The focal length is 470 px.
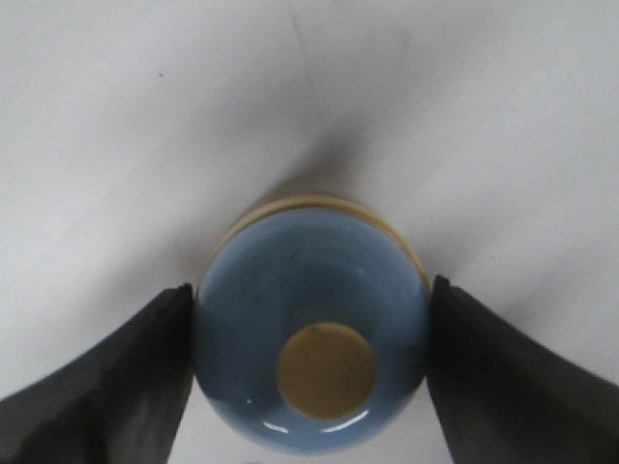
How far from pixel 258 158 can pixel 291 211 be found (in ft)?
0.15

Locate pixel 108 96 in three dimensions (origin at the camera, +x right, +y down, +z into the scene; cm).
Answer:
(-6.1, -3.5, 14.5)

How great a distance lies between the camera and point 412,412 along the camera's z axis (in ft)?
0.53

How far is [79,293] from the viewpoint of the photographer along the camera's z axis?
14.7 centimetres

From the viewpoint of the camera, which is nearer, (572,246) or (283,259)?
(283,259)

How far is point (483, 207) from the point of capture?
0.530ft

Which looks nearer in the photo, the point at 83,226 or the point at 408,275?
the point at 408,275

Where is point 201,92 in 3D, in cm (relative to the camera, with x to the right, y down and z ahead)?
(-3.4, -3.7, 14.8)

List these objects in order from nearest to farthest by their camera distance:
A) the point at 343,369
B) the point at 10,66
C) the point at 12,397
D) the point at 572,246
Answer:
1. the point at 12,397
2. the point at 343,369
3. the point at 10,66
4. the point at 572,246

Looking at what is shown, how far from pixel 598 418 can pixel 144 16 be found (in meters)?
0.15

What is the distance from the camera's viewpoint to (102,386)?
0.07 metres

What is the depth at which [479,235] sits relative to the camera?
16.2cm

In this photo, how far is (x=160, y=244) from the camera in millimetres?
149

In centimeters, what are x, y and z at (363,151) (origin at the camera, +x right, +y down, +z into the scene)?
(1.7, -1.9, 15.5)

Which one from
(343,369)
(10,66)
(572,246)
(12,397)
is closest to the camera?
(12,397)

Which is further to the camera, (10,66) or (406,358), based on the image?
(10,66)

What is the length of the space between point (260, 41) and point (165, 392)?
10.5 cm

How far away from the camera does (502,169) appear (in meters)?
0.16

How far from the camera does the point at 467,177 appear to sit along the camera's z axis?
6.31 inches

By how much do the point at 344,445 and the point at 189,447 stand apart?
0.241ft

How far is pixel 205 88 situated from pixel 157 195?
0.121 ft

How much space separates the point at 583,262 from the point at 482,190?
45 mm

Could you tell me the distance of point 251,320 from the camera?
0.319 ft
